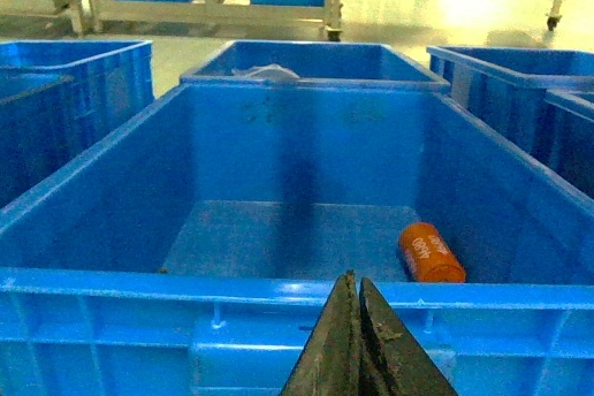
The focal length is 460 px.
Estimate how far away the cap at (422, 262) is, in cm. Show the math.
Actual size ≈ 4.5 cm
Endpoints: (408, 273), (447, 246)
Size in the image = √((447 − 408)² + (273 − 246)²) = 47 px
Depth = focal length × actual size / size in the image = 460 × 4.5 / 47 = 44.0 cm
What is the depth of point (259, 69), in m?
0.834
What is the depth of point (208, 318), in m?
0.181
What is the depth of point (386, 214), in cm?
60.0
